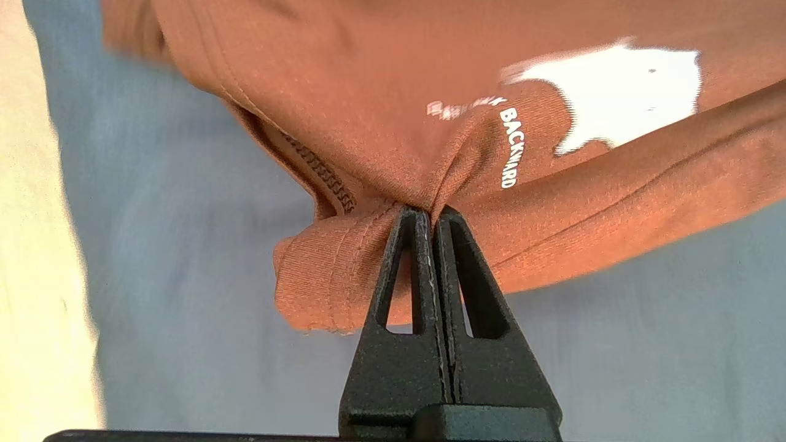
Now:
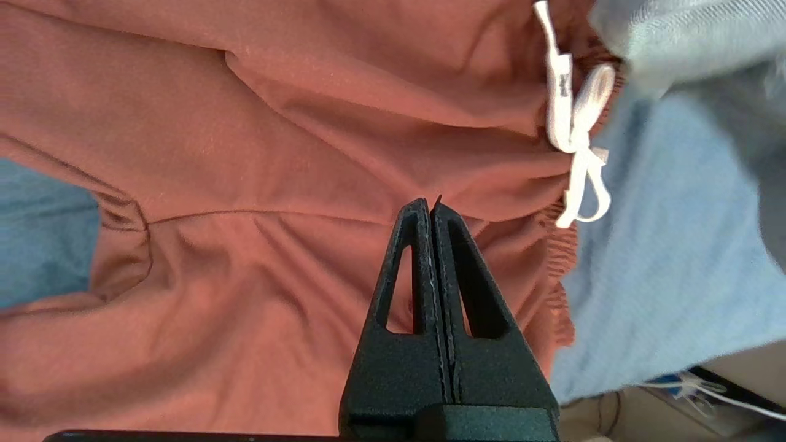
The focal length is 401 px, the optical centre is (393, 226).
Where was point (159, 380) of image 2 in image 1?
hidden
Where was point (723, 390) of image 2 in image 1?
out of view
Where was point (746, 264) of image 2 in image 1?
out of view
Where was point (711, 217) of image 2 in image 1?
out of view
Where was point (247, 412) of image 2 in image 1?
hidden
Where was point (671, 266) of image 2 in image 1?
out of view
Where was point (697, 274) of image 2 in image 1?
out of view
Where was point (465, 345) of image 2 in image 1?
on the gripper
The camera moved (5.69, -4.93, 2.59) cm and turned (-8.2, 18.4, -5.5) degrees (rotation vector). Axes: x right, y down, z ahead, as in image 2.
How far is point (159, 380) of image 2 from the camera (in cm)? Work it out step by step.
Same point in image 1: hidden, so can't triangulate
Estimated depth ~ 23.0 cm
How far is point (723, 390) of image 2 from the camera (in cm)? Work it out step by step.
Same point in image 1: out of view, so can't triangulate
Estimated depth ~ 110.3 cm
